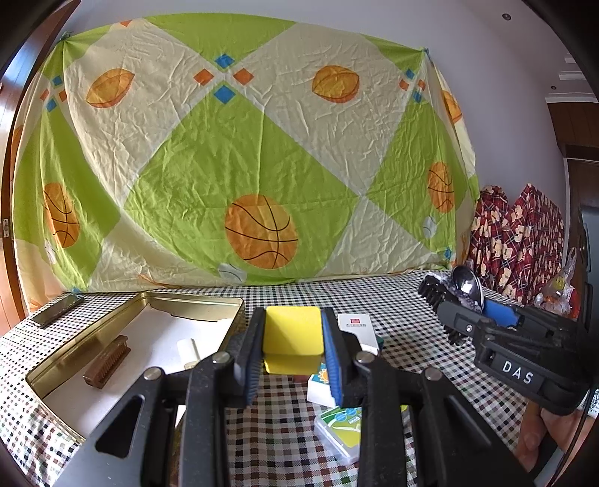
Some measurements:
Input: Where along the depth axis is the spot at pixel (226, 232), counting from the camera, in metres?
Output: about 0.454 m
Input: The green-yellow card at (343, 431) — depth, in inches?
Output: about 5.4 in
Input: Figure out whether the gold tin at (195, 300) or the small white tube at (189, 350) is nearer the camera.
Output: the small white tube
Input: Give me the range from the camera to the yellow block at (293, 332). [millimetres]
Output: about 106 mm
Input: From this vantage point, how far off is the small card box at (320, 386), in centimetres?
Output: about 19.0 cm
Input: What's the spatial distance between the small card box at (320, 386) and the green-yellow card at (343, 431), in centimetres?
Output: about 5.5 cm
